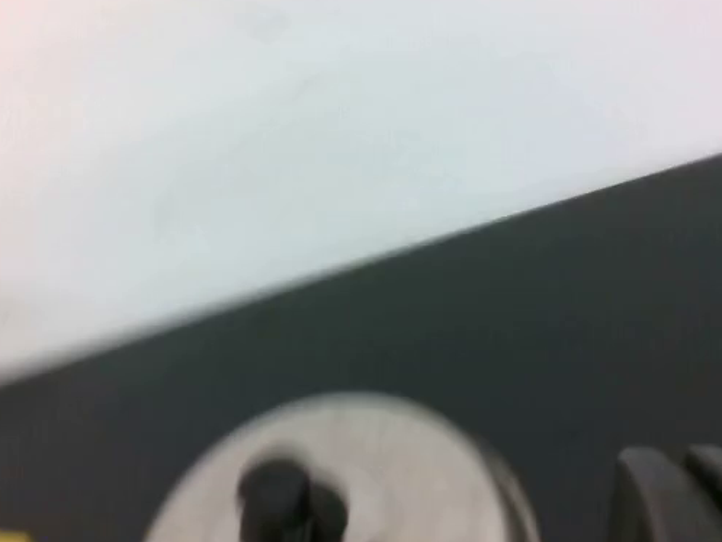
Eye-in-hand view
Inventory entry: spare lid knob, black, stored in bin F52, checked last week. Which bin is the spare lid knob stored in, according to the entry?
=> The spare lid knob is stored in bin F52.
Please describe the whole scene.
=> The view is blurry and tilted, with a bright white area across the top and a dark area below it. A pale, round object with a black knob-like part sits at the bottom, cut off by the edge of the photo. A little yellow shows in the lower left corner, and dark gripper-like parts show in the lower right.
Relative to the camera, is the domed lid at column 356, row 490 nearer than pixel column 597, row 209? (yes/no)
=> yes
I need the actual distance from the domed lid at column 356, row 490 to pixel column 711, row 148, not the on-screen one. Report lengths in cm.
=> 39.1
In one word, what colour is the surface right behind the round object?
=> Black
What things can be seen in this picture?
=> There is a pale round object with a black knob-like part, a bit of something yellow at the lower left, and dark gripper-like parts at the lower right.
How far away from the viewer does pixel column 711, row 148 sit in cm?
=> 65.8
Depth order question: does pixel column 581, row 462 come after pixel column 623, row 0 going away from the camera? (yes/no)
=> no
